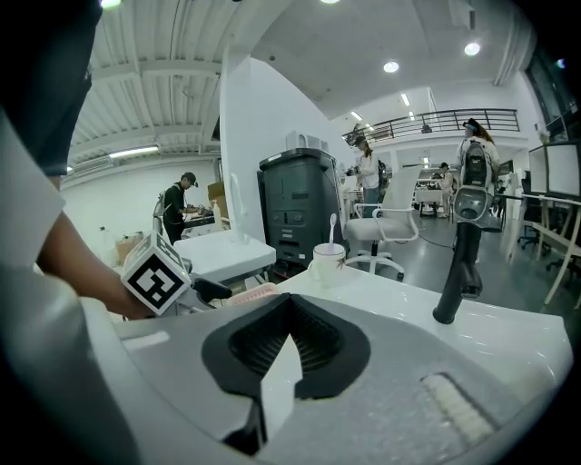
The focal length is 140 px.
camera range to point <260, 114>: 1.71 meters
camera range to point <278, 220>: 1.08 meters
camera range to point <208, 309>: 0.16 meters
camera range to point <277, 123>: 1.94 meters
camera range to point <306, 161>: 0.86 meters
camera range to point <393, 219>: 0.92 meters
point <278, 220>–point <277, 123> distance: 1.87 meters
